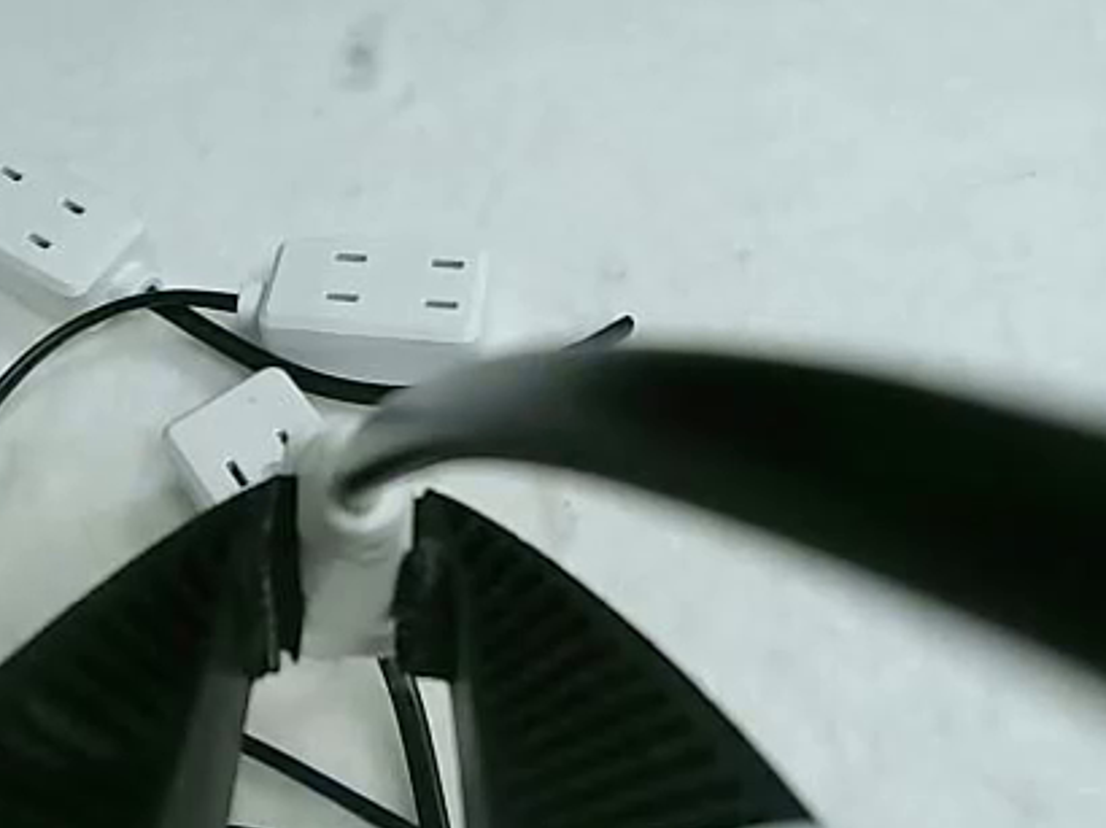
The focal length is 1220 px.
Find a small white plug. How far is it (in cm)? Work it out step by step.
Pixel: (236, 438)
Edges: (182, 472), (305, 401)
Size in pixels = √((305 - 182)² + (472 - 401)²) = 142 px
Real size ≈ 2.9 cm
Distance from the camera = focal length × real size / size in pixels = 1220 × 2.9 / 142 = 24.9 cm
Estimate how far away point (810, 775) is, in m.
0.213
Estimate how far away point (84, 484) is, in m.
0.268
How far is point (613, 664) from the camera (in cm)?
10.6
